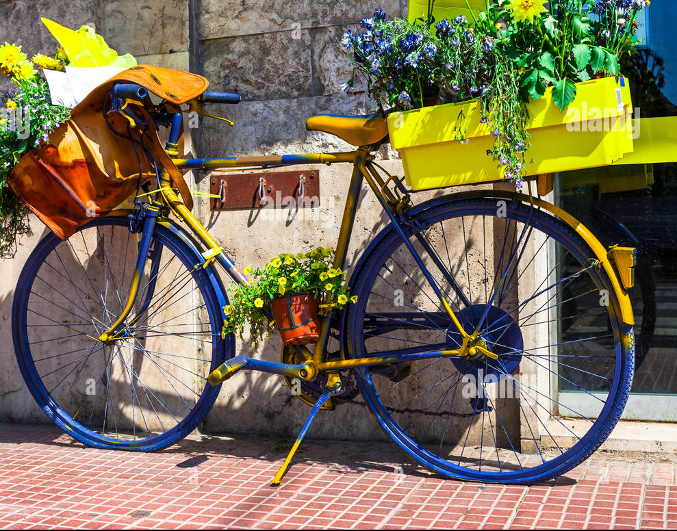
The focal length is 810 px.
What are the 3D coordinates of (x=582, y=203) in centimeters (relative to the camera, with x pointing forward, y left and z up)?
(408, -121, 31)

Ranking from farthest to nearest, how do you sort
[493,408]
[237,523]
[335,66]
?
[335,66]
[493,408]
[237,523]

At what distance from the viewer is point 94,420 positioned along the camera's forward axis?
445cm

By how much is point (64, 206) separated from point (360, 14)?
1765 millimetres

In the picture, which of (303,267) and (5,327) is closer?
(303,267)

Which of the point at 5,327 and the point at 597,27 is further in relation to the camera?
the point at 5,327

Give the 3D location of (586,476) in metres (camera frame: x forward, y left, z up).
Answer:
(3.47, -1.03, -0.88)

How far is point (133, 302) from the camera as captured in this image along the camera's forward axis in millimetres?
3897

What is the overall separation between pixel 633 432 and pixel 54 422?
2.90 meters

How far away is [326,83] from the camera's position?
4.21 m

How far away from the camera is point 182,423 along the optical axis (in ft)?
12.7

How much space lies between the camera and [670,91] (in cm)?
394

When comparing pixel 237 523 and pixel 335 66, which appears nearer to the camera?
pixel 237 523

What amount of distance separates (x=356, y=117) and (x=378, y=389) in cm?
135

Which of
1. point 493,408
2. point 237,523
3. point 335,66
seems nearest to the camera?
point 237,523

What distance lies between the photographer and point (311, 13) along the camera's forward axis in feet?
13.9

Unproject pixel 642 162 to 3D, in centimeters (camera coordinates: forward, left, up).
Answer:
(362, -133, 45)

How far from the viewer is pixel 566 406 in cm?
396

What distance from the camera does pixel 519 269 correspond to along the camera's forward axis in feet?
12.7

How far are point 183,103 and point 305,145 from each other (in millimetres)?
863

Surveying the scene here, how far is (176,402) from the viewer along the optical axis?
4.27m

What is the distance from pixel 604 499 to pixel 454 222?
143cm

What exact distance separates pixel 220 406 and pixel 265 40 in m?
1.97
